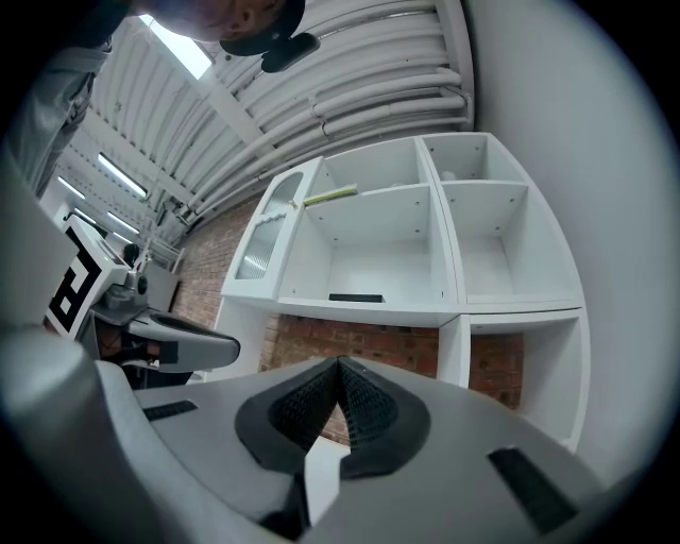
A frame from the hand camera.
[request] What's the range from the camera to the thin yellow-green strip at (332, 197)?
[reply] 0.46 meters
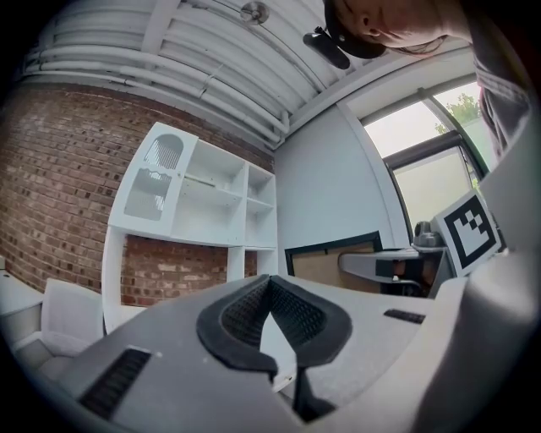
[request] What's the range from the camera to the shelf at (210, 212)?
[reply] 0.91 meters
